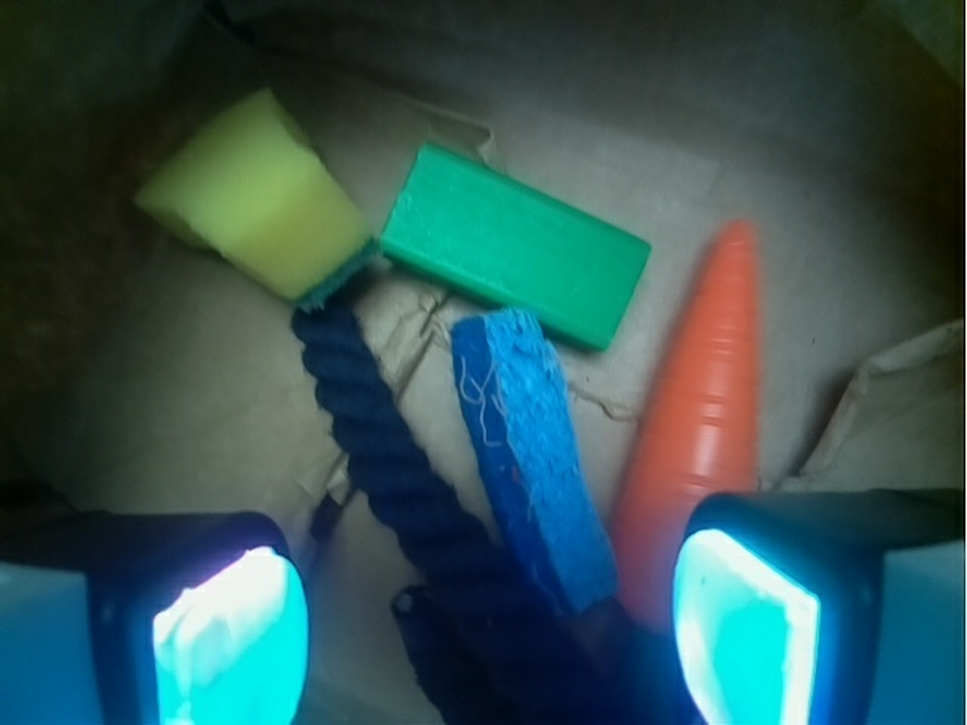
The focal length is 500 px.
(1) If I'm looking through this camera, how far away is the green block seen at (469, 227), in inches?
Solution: 4.9 inches.
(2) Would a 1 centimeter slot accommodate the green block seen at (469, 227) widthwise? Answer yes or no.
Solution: No.
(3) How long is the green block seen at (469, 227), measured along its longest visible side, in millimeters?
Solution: 63 millimeters.
